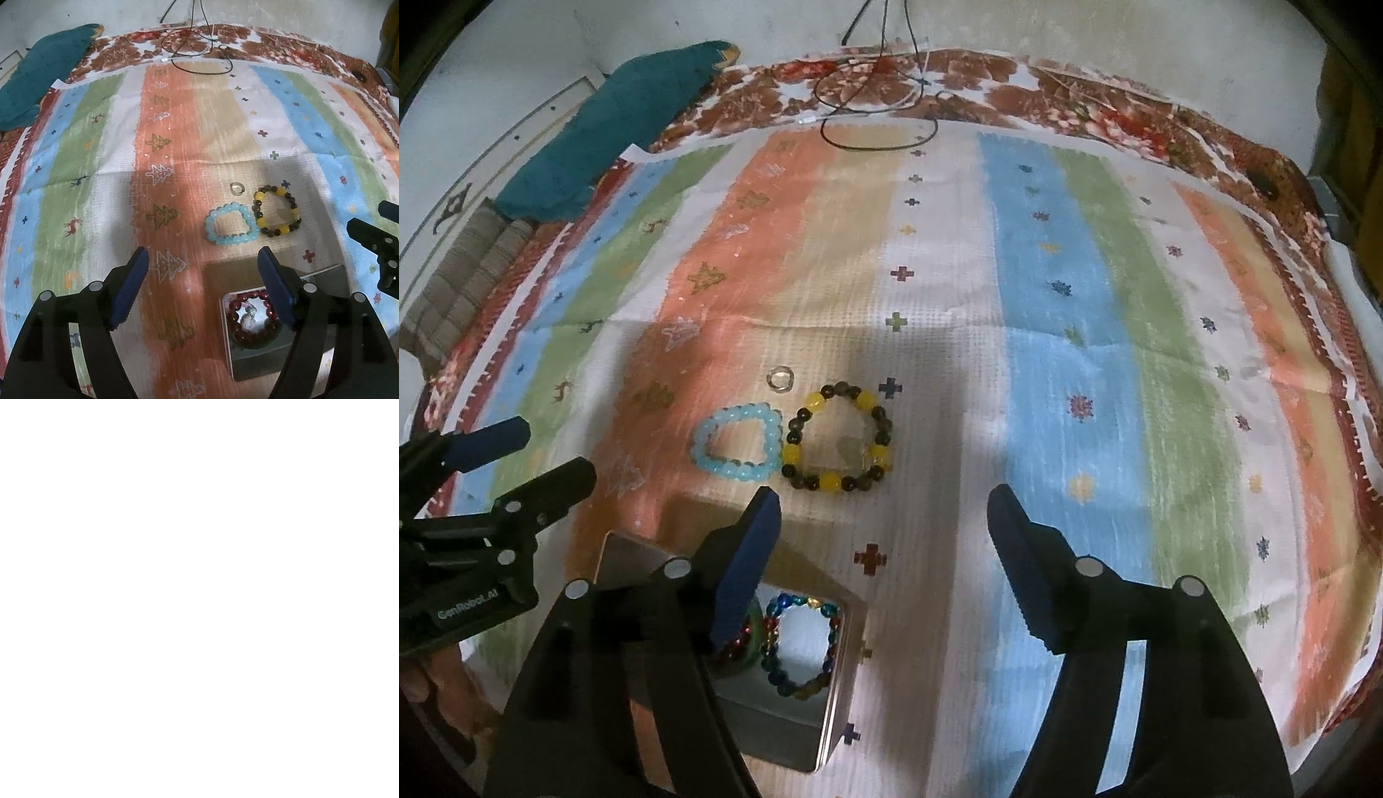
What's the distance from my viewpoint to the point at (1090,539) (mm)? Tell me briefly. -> Depth: 207 mm.
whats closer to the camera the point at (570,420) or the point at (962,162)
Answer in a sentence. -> The point at (570,420) is the nearer one.
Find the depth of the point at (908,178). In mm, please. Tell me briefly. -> Roughly 390 mm.
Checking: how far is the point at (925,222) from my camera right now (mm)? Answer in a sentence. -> That's 347 mm.
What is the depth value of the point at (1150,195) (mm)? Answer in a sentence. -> The point at (1150,195) sits about 396 mm away.
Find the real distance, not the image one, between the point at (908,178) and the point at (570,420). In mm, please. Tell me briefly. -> Somewhere around 444 mm.
